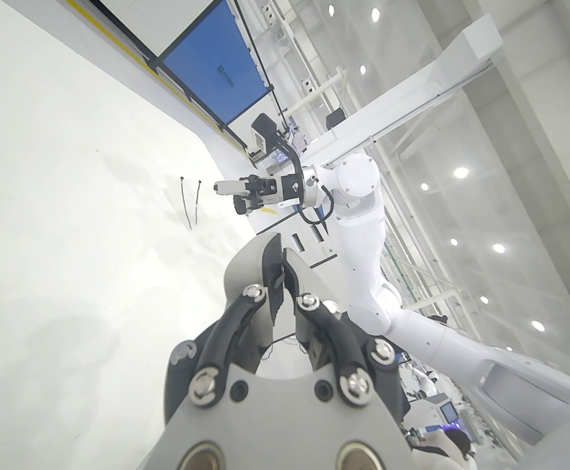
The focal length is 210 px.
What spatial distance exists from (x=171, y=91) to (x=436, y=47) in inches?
133.18

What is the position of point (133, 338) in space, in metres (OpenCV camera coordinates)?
(-0.161, 0.097, 0.217)

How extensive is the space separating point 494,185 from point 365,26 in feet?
11.379

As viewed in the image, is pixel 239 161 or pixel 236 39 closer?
pixel 236 39

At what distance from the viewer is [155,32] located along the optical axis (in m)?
1.606

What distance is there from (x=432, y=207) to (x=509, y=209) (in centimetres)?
146.9

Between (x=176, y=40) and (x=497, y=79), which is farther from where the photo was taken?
(x=497, y=79)

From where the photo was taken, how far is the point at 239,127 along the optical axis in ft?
10.198

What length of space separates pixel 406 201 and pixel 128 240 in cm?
564.8

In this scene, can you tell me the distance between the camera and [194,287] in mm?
335

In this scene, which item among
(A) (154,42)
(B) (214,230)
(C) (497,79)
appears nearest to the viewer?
(B) (214,230)

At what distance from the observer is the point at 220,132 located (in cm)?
285.0

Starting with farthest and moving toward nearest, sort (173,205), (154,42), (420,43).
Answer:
(420,43), (154,42), (173,205)

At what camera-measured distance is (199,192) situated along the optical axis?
510 mm

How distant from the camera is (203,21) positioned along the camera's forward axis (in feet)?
5.556

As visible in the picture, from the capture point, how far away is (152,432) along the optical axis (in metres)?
0.188

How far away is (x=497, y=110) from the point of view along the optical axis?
7.704ft

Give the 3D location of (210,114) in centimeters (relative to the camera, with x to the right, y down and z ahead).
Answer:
(-93.6, -178.0, 264.7)

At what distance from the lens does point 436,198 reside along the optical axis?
397.9 centimetres

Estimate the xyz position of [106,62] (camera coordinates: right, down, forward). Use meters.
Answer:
(-1.151, -1.223, 1.262)

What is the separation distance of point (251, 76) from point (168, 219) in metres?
2.851

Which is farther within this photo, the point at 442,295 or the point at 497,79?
the point at 442,295

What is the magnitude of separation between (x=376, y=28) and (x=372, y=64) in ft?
1.749
